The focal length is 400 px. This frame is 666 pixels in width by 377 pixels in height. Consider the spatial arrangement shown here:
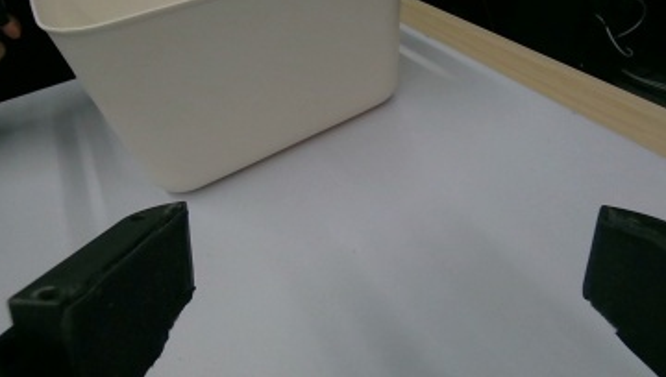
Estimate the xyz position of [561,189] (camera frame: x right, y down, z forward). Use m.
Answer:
(0.171, 0.001, 0.295)

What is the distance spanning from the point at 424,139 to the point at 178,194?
21.4 centimetres

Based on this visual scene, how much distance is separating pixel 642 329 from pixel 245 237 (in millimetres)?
260

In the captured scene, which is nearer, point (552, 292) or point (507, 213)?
point (552, 292)

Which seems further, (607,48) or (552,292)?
(607,48)

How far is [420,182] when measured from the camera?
0.32 m

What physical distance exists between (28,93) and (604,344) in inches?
24.72

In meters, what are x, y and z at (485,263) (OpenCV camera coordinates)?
(0.100, 0.049, 0.260)

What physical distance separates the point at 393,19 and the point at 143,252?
0.30 metres

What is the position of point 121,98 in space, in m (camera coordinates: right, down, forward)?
(-0.133, -0.056, 0.255)

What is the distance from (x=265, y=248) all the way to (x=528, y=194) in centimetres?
19.8

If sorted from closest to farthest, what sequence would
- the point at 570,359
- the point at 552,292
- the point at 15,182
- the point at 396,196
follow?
the point at 570,359 → the point at 552,292 → the point at 396,196 → the point at 15,182

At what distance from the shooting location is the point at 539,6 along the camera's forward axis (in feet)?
3.89

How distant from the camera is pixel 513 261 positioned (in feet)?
0.85

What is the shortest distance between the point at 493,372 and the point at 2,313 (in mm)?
316

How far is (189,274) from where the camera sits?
0.298 ft

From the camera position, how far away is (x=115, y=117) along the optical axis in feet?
0.88

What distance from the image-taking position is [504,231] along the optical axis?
0.904 feet

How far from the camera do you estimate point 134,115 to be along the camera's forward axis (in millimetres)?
266

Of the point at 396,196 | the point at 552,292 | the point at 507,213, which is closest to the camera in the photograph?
the point at 552,292

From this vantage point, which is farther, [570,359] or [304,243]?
[304,243]

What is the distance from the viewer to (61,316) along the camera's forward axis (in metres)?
0.06

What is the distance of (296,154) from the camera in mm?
356
